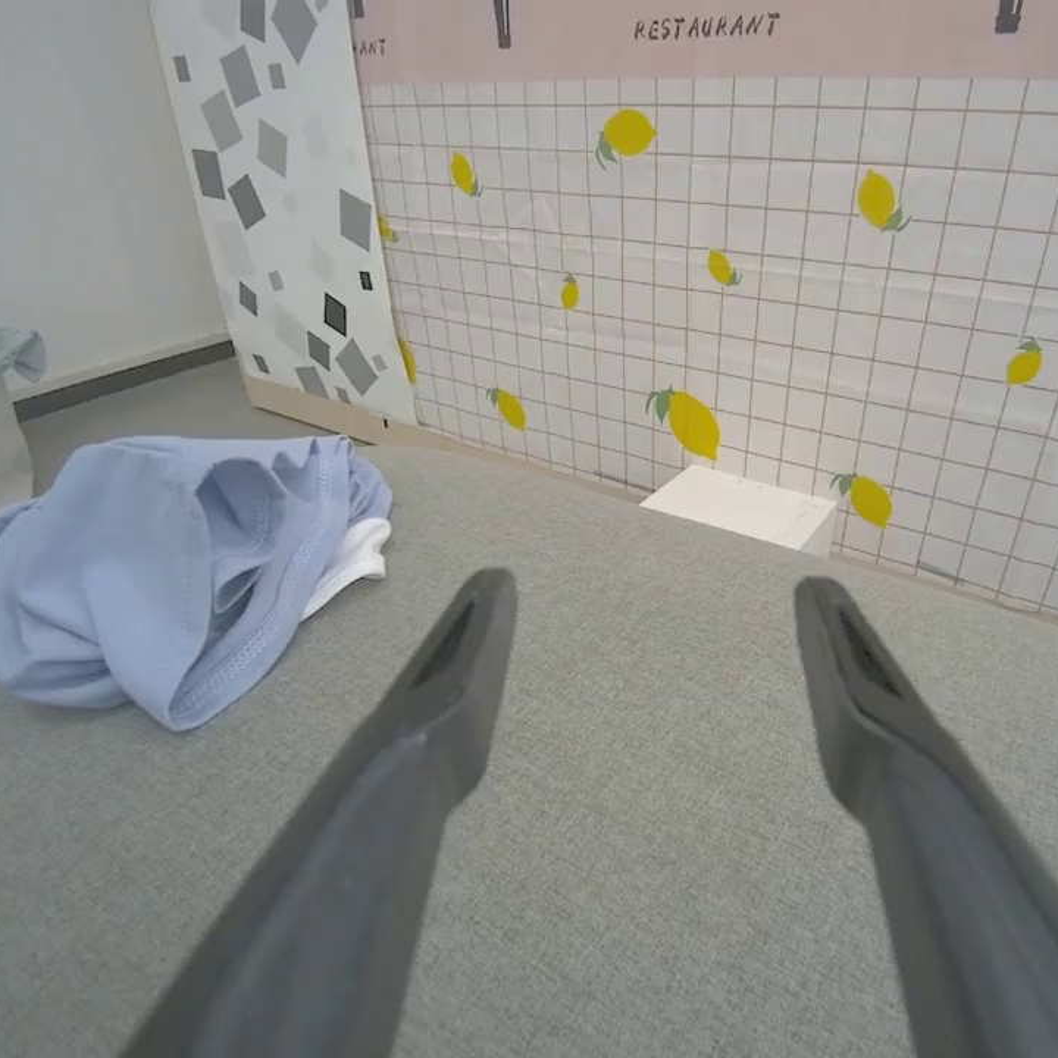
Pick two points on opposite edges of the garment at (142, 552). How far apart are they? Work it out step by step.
Actual span ~ 13.2 cm
Edge pixels: (69, 461), (250, 685)
Span in pixels = sqrt((250 - 69)**2 + (685 - 461)**2) = 288 px
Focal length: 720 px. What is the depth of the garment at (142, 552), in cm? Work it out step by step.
Depth = focal length * actual span / span in pixels = 720 * 13.2 / 288 = 33.0 cm
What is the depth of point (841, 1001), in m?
0.208
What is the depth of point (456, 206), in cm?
107.2
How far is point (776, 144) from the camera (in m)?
0.801
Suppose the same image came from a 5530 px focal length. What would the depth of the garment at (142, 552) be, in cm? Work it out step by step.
Depth = focal length * actual span / span in pixels = 5530 * 13.2 / 288 = 253.5 cm
